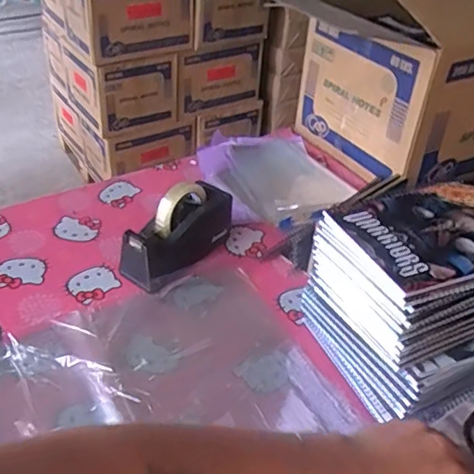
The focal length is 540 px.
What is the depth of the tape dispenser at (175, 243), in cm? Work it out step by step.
Endpoints: (129, 280), (223, 190)
True size ≈ 20.8 cm
Apparent size = √((223 - 129)² + (280 - 190)²) = 130 px
Distance from the camera = focal length · true size / apparent size = 540 · 20.8 / 130 = 86.4 cm
